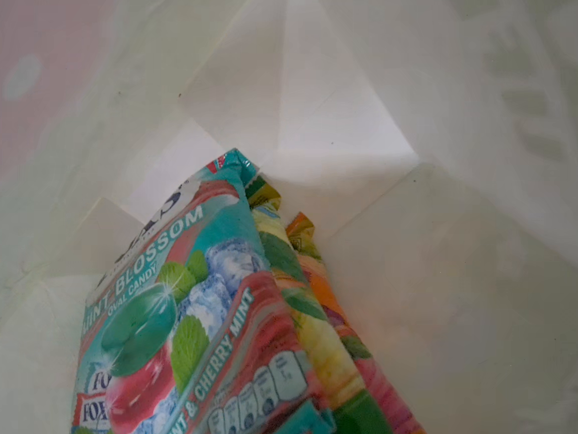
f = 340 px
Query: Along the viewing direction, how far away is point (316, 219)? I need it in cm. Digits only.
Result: 20.6
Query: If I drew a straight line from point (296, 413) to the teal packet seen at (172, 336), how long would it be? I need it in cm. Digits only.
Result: 6.3
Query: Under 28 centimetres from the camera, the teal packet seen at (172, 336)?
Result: yes
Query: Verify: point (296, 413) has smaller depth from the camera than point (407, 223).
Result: yes
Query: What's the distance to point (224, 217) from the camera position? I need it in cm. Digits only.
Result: 14.5
